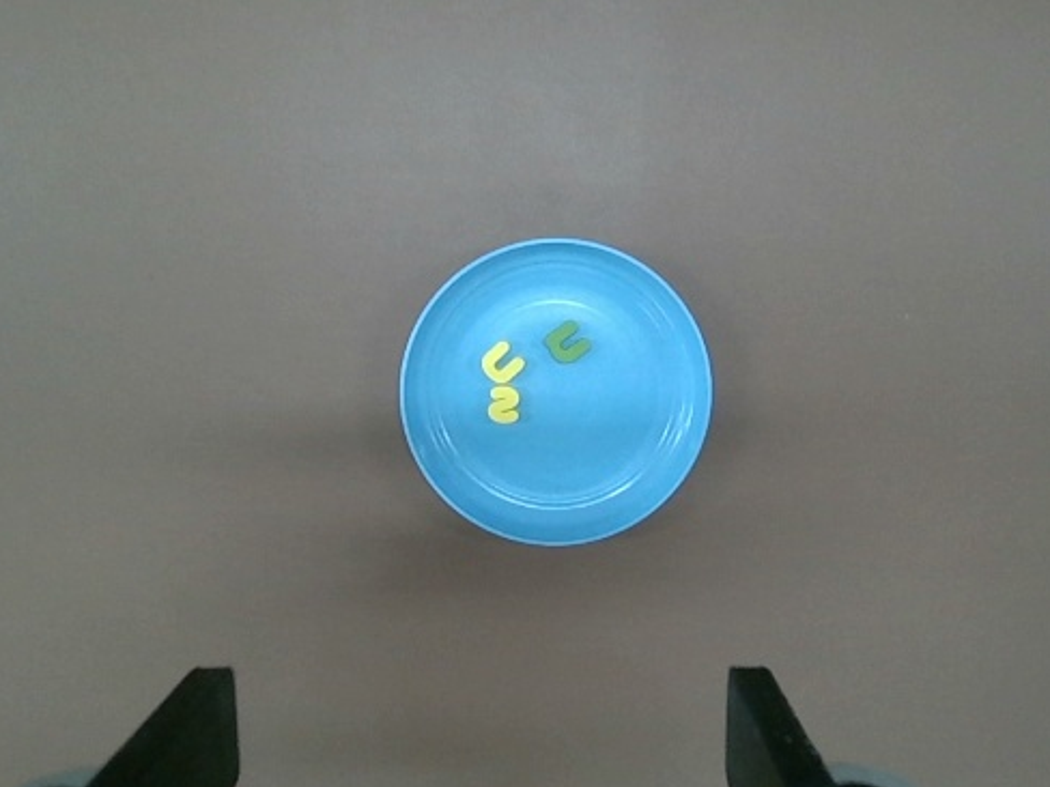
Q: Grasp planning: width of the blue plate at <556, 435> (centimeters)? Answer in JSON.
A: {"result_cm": 19.7}
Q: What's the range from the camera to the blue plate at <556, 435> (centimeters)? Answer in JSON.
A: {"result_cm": 55.2}
